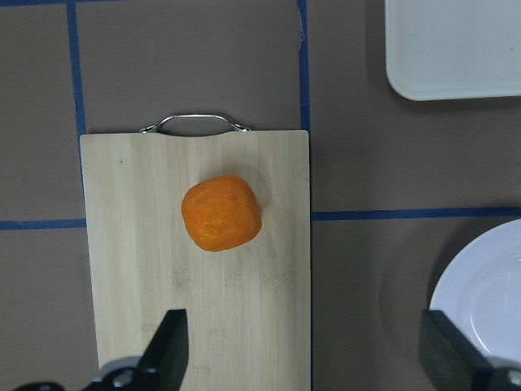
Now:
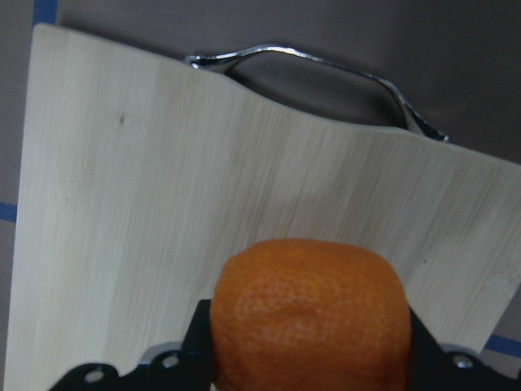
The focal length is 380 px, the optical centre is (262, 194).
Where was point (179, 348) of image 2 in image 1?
on the gripper
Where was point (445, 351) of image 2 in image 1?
on the gripper
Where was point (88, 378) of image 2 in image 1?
on the gripper
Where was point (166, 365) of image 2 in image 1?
on the gripper
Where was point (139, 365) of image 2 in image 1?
on the gripper
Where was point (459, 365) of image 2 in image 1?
on the gripper
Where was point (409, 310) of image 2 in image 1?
on the gripper
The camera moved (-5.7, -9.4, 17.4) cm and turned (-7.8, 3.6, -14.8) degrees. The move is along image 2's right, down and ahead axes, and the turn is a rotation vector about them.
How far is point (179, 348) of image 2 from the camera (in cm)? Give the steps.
Match in image 1: it moves with the camera, so can't triangulate
Estimated depth: about 11.9 cm
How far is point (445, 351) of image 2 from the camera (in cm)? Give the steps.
Match in image 1: it moves with the camera, so can't triangulate
Estimated depth: about 11.5 cm
